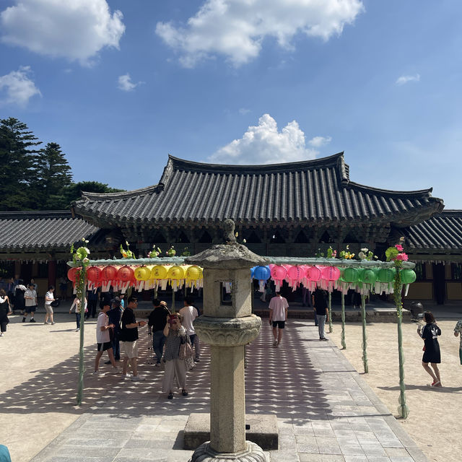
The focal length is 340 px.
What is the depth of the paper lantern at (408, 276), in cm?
711.7
